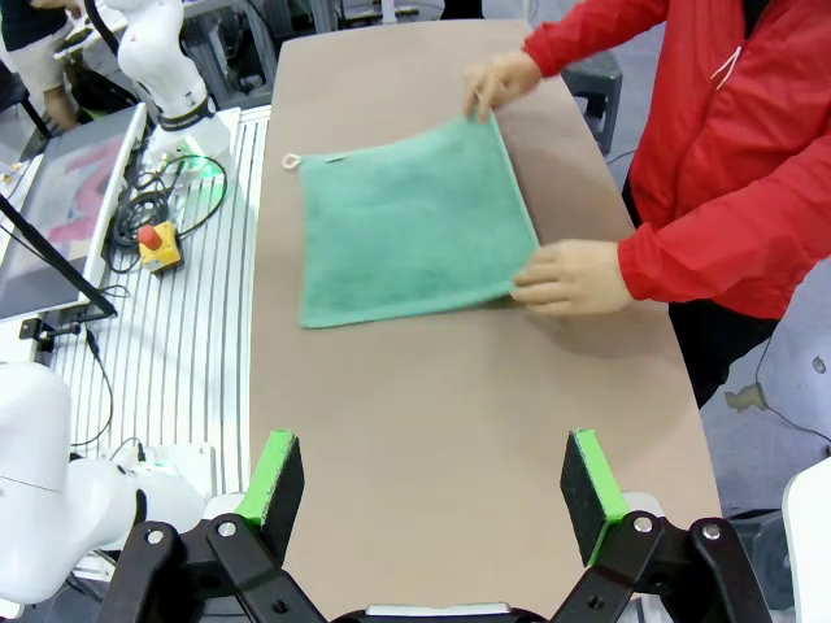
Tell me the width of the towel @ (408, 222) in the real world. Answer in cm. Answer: 34.7 cm
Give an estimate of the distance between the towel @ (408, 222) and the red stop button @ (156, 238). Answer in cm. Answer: 48.9 cm
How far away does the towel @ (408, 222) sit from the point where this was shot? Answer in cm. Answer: 70.5 cm
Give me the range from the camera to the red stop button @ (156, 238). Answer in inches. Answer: 31.1 in
